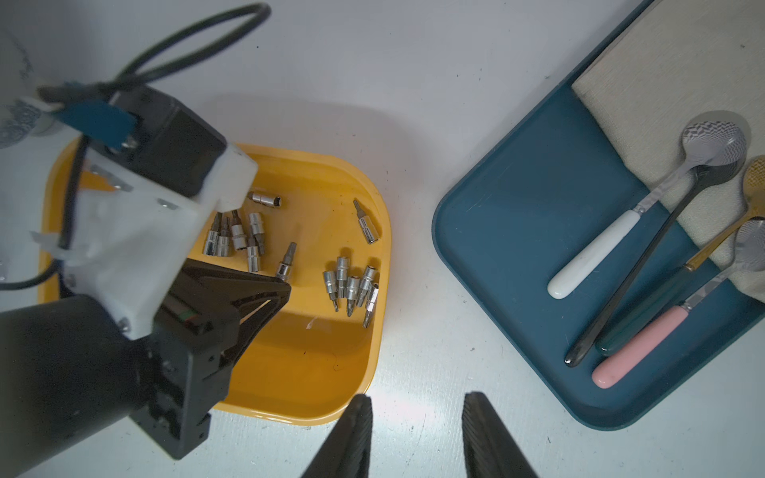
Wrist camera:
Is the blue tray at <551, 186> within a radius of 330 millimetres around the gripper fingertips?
Yes
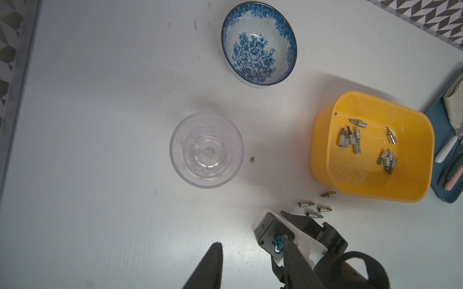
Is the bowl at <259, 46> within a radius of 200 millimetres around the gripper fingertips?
No
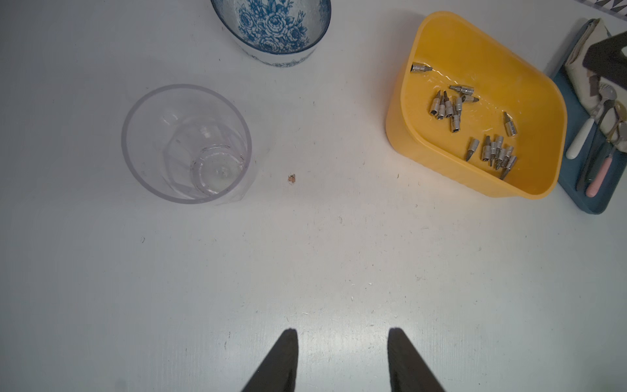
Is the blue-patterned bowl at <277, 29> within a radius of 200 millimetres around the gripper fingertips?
No
